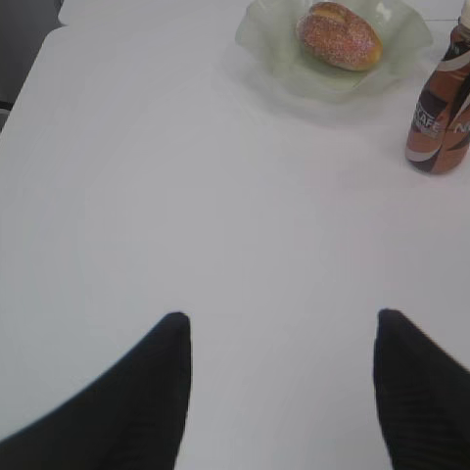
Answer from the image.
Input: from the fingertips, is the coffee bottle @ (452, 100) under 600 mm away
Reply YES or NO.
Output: YES
